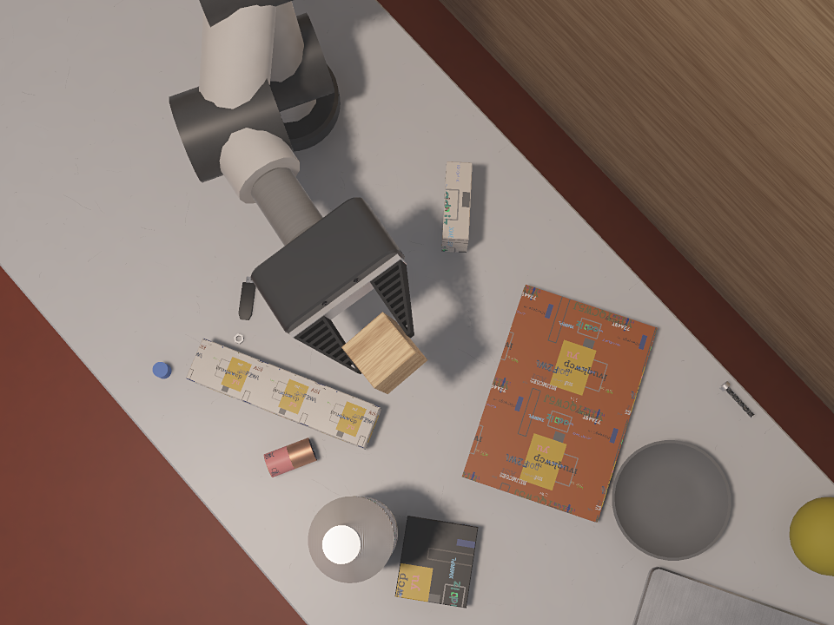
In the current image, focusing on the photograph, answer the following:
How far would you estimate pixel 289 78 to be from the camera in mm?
1137

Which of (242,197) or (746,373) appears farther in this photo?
(746,373)

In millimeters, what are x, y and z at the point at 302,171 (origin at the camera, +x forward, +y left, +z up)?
(1271, 126, 156)

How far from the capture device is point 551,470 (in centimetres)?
119.9

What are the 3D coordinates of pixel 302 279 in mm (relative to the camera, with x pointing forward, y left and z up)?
(1001, 99, 29)

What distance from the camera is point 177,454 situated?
1222 millimetres

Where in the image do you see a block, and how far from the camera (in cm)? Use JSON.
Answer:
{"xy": [384, 353], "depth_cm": 97.3}

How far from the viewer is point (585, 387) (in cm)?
121.2

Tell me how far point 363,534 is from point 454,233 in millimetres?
356

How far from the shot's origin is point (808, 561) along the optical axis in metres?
1.151

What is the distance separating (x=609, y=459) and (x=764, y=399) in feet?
2.543

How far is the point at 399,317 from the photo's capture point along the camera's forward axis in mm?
995

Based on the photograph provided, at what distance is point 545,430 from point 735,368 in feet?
2.586

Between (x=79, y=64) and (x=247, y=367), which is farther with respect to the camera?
(x=79, y=64)

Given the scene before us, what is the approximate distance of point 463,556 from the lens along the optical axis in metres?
1.176

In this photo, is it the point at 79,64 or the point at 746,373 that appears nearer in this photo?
the point at 79,64

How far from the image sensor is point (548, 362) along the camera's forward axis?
1.217m

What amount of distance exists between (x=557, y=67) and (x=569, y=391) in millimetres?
722
